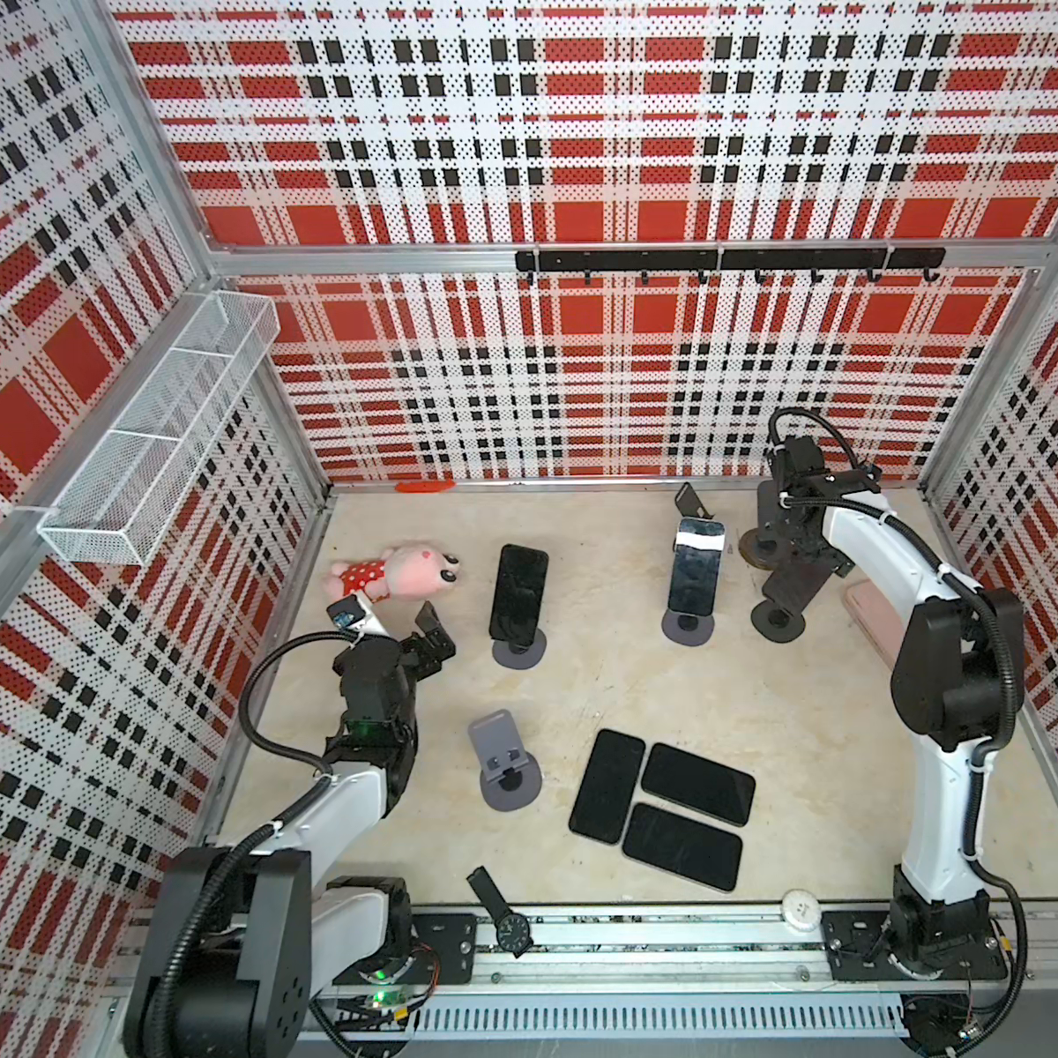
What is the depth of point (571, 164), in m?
0.83
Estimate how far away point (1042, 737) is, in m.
0.96
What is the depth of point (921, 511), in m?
1.21
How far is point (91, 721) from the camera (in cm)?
71.5
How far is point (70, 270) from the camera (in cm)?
69.8
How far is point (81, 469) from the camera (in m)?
0.66
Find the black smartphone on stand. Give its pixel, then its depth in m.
(705, 853), 0.819 m
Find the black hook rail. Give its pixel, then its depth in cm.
(757, 260), 89.3 cm
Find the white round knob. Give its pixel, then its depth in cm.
(801, 910), 76.6 cm
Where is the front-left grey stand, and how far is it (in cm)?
(510, 782), 87.3 cm
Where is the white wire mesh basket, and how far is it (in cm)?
(116, 507), 69.3 cm
